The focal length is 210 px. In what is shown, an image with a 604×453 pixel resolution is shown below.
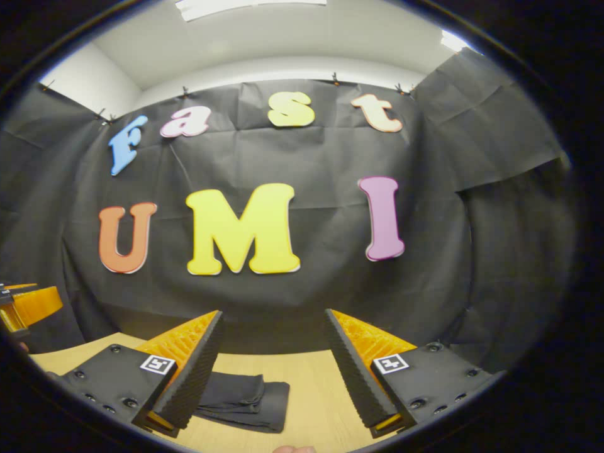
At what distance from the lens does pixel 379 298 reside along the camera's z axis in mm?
670

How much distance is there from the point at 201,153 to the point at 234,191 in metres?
0.239

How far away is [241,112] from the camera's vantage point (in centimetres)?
72.5

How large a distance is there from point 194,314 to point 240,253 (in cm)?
31.9

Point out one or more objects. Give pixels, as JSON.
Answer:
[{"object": "light wooden table", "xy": [317, 389]}, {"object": "pale wall", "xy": [274, 66]}]

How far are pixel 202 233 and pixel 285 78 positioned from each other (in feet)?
3.122

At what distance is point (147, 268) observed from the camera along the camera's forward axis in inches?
22.48

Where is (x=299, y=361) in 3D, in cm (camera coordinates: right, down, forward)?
(1.4, 59.6, 62.5)

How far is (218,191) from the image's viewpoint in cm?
65.9

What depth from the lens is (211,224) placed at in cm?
63.3

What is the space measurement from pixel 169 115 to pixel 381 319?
139.8 centimetres

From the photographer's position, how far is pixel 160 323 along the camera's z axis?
56.1cm

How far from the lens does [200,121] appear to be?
689 mm

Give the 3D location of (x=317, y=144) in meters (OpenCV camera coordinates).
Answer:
(0.070, -0.371, 0.745)

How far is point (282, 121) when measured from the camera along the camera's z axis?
2.427 feet
